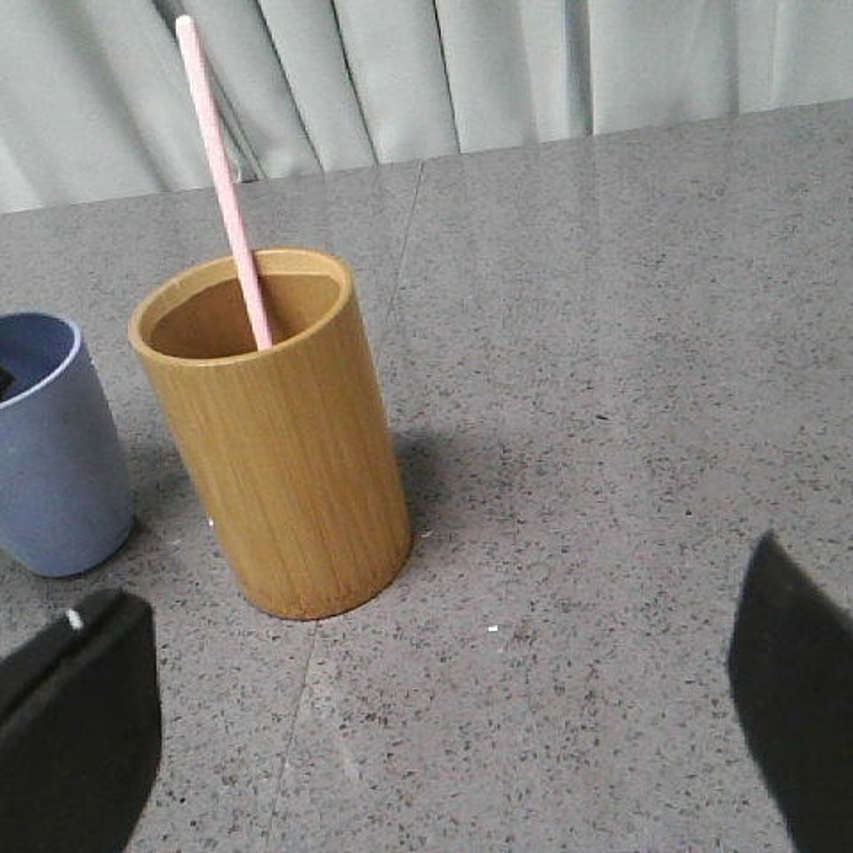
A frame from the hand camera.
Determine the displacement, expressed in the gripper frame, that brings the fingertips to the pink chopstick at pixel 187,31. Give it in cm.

left by 8.8, up by 8.6 and forward by 24.2

